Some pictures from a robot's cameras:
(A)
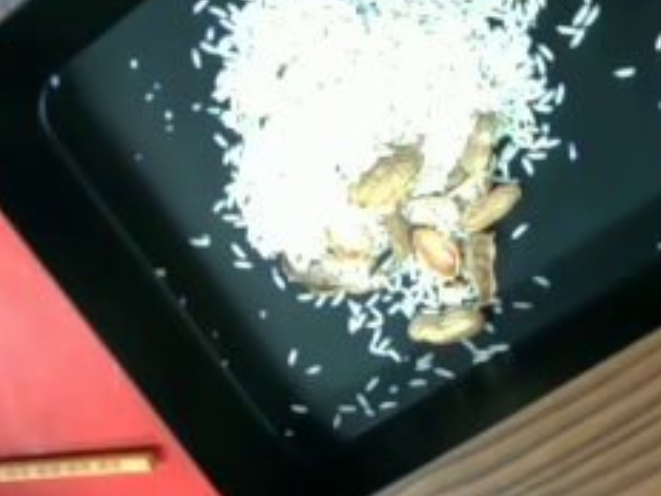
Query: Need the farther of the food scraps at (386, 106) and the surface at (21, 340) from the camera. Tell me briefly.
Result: The more distant is the surface at (21, 340).
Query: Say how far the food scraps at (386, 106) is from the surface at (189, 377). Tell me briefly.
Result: It's about 11.8 cm.
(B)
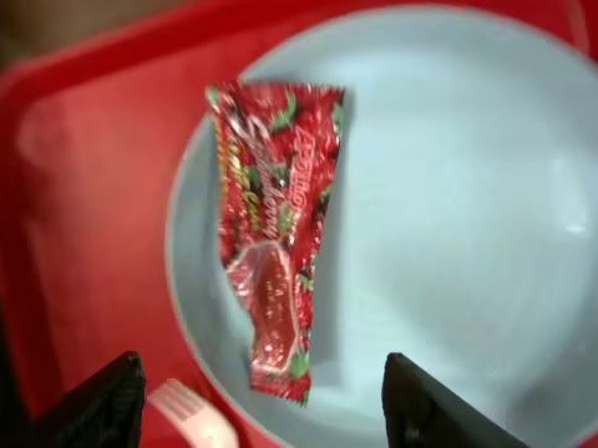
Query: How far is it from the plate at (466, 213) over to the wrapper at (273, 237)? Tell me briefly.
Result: Close to 7.8 cm.
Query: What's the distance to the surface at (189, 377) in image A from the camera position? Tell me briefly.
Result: Approximately 33.6 cm.
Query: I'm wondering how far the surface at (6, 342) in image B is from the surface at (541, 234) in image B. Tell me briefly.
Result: Best guess: 26.4 cm.
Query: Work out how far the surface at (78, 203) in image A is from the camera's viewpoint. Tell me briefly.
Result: Roughly 34.0 cm.
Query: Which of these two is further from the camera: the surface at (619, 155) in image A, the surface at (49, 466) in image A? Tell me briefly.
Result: The surface at (49, 466) in image A is deeper.
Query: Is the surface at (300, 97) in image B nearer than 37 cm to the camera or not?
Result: Yes.
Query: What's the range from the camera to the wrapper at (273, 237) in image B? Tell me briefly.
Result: Depth: 17.3 cm.
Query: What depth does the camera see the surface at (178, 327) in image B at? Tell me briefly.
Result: Close to 20.4 cm.
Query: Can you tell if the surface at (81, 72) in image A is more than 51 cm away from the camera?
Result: No.
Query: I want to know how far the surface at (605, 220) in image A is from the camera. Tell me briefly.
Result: 30.6 cm.
